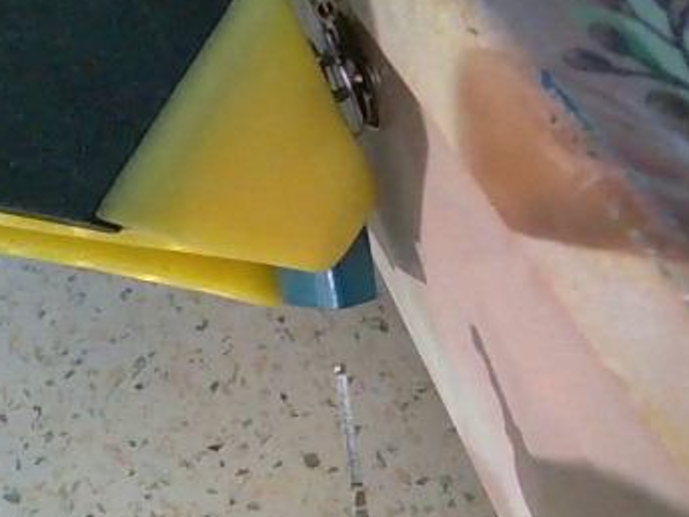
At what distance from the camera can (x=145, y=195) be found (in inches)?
3.37

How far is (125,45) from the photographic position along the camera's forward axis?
85mm

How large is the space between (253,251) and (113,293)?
0.120 meters

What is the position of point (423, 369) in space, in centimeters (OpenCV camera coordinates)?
(1.9, 2.6, 18.4)

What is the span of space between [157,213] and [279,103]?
0.020 meters

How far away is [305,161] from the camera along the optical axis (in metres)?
0.100

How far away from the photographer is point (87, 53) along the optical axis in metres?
0.083

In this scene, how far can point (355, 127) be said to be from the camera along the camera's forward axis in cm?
11.6

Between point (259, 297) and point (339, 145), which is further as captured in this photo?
point (259, 297)

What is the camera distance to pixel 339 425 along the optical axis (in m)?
0.180

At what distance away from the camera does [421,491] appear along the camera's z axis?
0.169 meters

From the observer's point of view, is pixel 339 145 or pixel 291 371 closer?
pixel 339 145

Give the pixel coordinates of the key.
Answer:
(353,465)

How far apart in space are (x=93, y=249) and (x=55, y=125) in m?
0.043

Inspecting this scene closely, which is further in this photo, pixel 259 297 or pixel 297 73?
pixel 259 297

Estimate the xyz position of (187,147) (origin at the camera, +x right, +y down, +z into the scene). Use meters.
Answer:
(-0.017, -0.012, 0.087)

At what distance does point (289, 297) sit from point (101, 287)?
0.333 feet

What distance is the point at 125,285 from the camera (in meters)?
0.208
